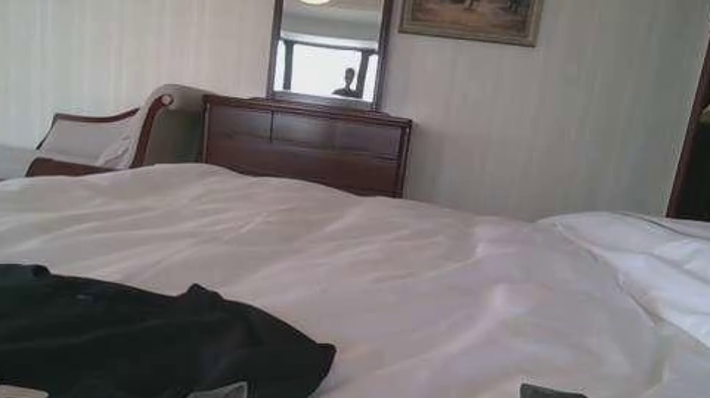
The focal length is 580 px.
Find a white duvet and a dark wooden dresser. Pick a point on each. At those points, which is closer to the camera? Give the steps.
White duvet: at (447, 308), depth ≈ 66.9 cm
Dark wooden dresser: at (353, 151), depth ≈ 313.9 cm
Comparison: 66.9 < 313.9
Closer to the camera: white duvet
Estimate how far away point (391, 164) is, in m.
3.13
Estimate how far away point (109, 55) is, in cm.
370.0
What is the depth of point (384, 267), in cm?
79.5
